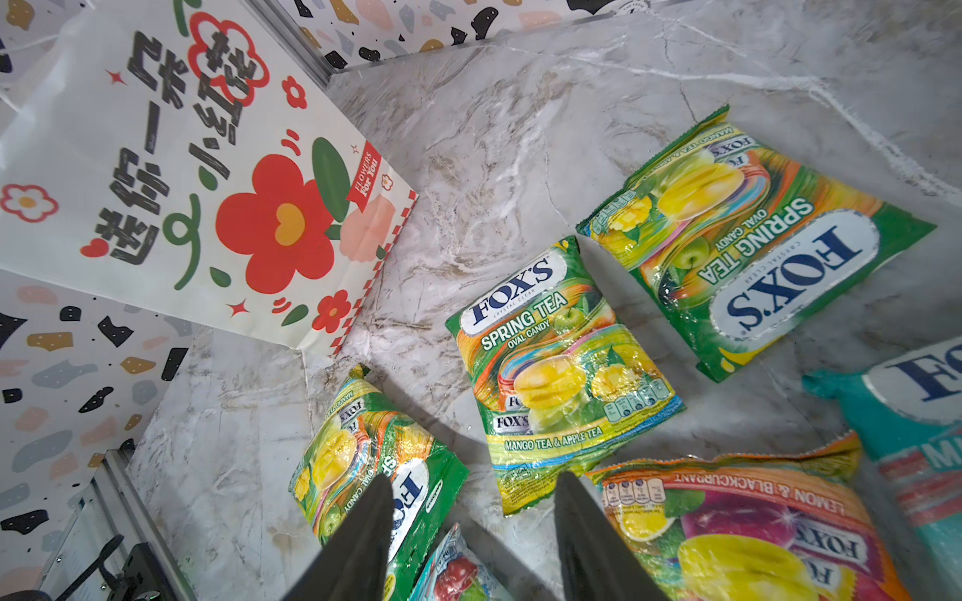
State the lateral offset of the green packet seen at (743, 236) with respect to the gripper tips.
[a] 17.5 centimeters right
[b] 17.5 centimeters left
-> [a]
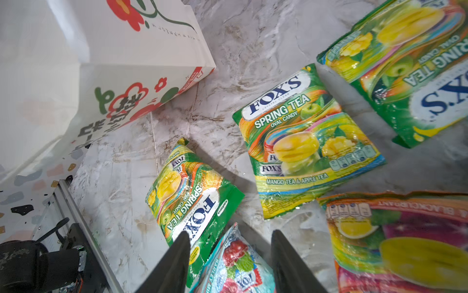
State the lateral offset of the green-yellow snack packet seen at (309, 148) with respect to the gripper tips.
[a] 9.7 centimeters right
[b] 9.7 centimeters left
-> [a]
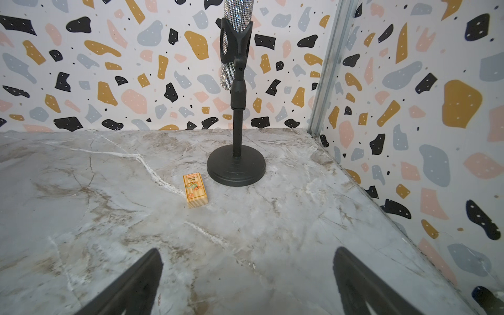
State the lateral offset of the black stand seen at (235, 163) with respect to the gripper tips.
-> 2.0 centimeters left
